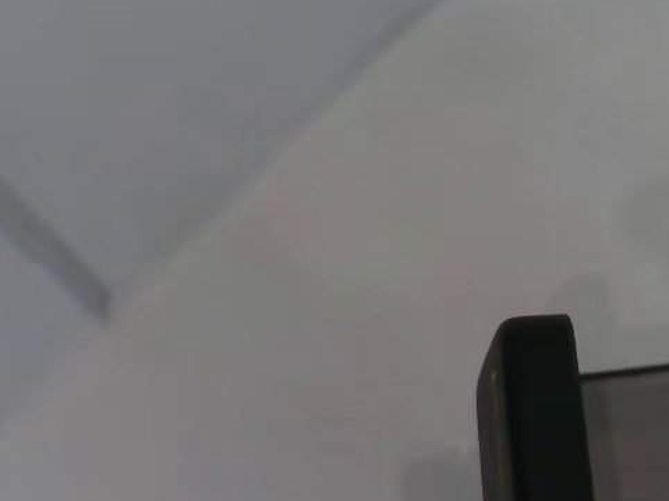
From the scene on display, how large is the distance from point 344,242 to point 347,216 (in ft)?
0.05

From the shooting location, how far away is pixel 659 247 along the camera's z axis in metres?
0.38

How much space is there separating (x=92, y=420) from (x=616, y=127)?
11.95 inches

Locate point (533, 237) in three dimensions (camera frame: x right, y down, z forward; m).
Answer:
(0.097, -0.006, 0.414)

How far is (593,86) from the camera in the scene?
425 mm

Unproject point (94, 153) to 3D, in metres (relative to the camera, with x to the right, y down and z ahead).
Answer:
(-0.116, -0.047, 0.412)

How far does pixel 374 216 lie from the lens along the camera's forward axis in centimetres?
45.2

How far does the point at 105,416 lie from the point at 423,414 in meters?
0.17

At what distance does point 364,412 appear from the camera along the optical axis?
15.73 inches

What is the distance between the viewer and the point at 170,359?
451mm

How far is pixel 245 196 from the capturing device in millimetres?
478

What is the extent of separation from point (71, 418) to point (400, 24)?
27.7cm

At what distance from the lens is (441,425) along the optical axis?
1.260ft

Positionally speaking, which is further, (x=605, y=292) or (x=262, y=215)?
(x=262, y=215)

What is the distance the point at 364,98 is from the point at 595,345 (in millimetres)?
194

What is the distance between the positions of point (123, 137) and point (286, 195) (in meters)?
0.10

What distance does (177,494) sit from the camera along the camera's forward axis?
41.1cm

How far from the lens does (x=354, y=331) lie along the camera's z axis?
42.2 centimetres

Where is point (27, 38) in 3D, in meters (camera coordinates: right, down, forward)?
(-0.126, -0.088, 0.354)
